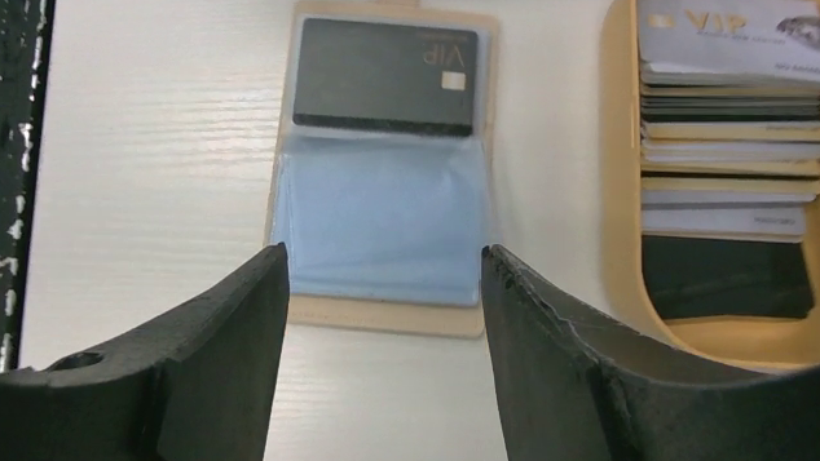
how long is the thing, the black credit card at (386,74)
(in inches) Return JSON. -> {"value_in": 3.5}
